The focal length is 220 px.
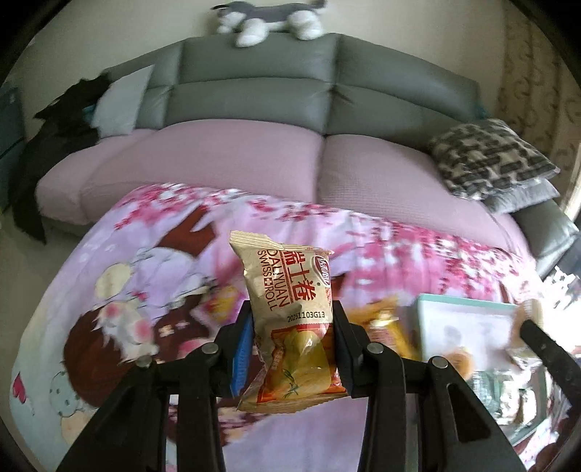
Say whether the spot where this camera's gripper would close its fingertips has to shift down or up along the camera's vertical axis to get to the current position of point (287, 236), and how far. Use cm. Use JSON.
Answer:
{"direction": "up", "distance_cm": 5.4}

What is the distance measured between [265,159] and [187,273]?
386 mm

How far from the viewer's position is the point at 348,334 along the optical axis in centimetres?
8.6

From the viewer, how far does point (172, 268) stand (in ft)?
0.846

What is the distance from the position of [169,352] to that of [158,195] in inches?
12.10

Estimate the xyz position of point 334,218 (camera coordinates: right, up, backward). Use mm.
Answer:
(75, 54, -366)

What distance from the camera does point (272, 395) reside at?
85mm

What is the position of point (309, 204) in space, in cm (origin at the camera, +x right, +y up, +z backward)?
(3.5, 8.0, -39.0)

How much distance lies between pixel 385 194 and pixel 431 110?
69.4 centimetres

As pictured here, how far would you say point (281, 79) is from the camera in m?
0.744

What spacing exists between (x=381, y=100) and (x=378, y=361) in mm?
992

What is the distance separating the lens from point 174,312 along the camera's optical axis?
0.736ft

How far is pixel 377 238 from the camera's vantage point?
34.2 centimetres

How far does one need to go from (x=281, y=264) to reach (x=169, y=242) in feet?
0.807

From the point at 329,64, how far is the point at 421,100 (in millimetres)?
439

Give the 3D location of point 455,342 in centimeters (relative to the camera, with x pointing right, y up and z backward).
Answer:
(21.8, -12.2, -21.5)

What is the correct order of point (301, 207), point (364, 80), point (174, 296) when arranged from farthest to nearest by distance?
point (364, 80) → point (301, 207) → point (174, 296)

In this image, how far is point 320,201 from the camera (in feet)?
1.542

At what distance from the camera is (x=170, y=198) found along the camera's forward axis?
0.368 meters

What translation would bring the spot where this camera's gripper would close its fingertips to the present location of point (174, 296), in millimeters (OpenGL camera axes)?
(-136, -20, -104)

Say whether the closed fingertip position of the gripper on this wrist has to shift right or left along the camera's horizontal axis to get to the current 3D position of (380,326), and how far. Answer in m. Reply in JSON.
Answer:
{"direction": "right", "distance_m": 0.088}

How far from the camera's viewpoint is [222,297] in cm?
21.6

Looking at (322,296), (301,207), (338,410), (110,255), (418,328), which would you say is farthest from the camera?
(301,207)

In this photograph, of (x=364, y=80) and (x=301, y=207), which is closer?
(x=301, y=207)

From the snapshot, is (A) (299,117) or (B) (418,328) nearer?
(B) (418,328)

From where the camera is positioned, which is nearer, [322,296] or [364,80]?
[322,296]

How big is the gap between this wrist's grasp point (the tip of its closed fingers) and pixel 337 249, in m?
0.199
